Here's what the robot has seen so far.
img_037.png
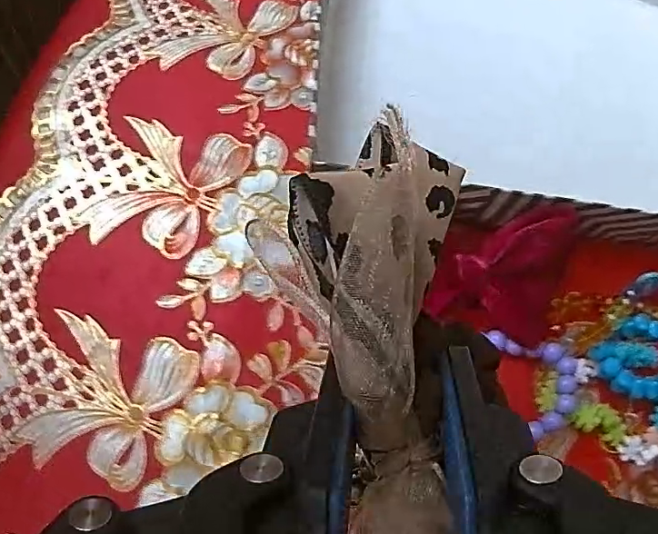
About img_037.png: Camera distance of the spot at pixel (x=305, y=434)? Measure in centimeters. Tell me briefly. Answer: Its depth is about 9.2 cm.
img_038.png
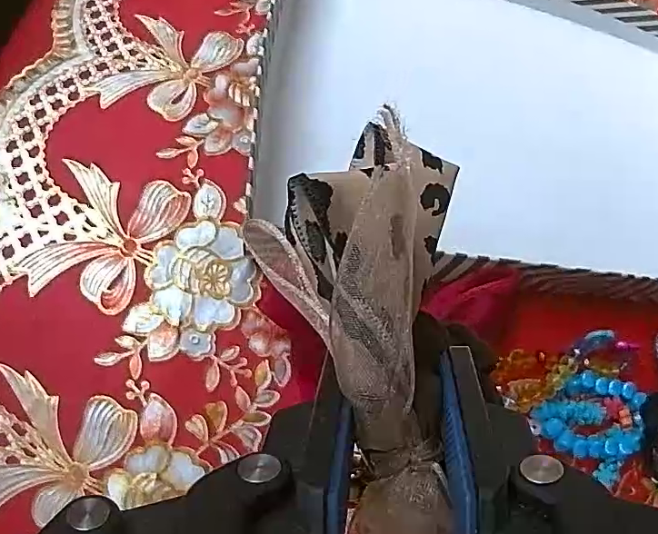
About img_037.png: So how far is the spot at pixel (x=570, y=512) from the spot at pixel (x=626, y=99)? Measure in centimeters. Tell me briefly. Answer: It comes to 32.2 cm.
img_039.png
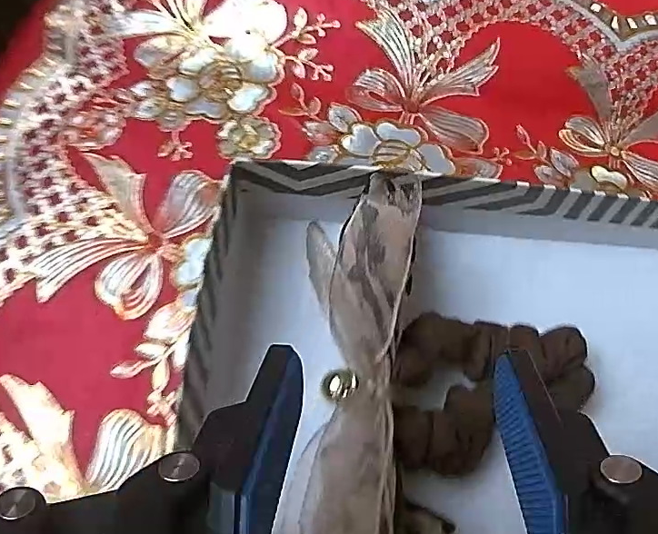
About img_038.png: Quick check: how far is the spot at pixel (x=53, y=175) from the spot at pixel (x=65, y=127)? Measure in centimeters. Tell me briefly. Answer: Roughly 2.8 cm.
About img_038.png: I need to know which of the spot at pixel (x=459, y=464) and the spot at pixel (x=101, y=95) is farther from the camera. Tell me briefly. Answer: The spot at pixel (x=101, y=95), I'd say.
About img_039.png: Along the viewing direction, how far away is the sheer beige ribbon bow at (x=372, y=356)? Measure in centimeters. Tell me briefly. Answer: Approximately 16.9 cm.
